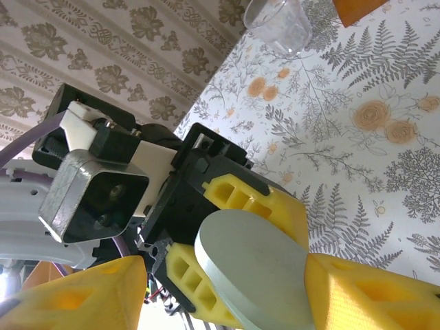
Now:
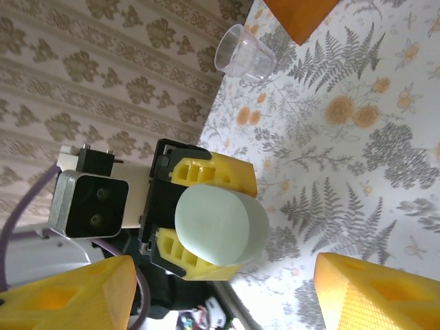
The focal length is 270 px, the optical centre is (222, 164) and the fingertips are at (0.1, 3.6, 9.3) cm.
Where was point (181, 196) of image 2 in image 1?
[211, 216]
